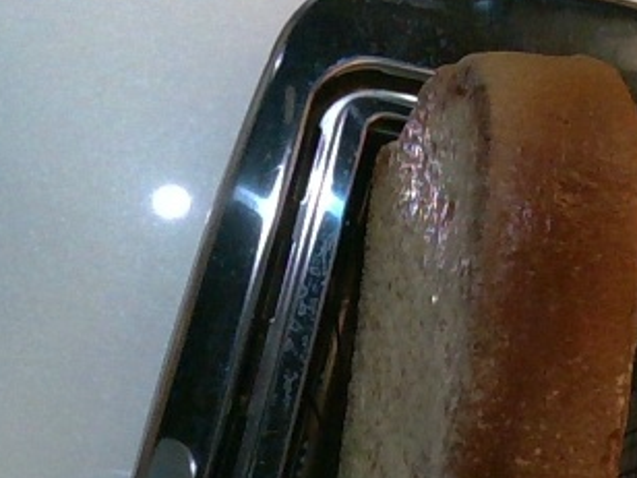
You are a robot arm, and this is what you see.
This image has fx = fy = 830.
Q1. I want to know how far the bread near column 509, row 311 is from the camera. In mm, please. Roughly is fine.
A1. 77 millimeters

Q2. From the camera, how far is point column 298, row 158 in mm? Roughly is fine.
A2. 215 millimeters

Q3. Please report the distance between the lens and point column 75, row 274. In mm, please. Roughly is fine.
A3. 410 millimeters

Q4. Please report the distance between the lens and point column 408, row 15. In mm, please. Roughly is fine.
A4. 228 millimeters

